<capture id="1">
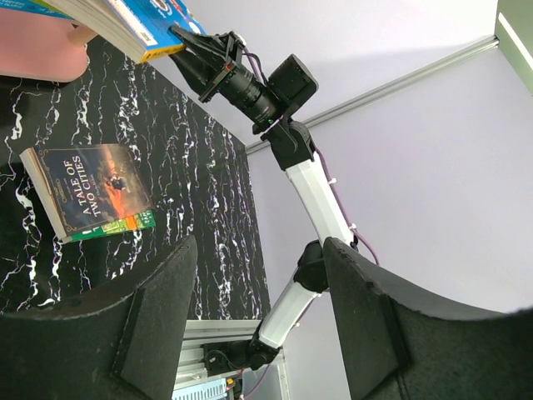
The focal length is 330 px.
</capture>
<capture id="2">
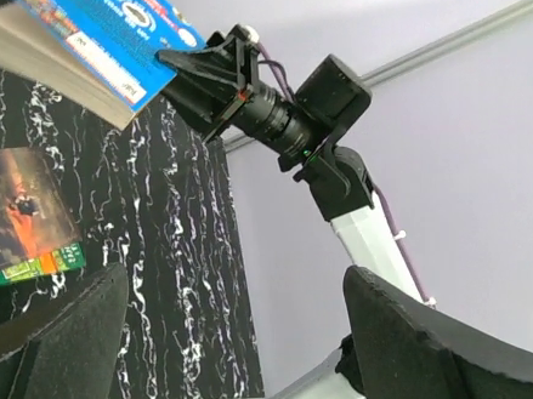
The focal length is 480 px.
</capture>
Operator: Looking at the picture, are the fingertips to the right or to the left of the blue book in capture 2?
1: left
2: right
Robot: 2
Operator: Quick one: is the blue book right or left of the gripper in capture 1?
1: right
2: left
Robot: 2
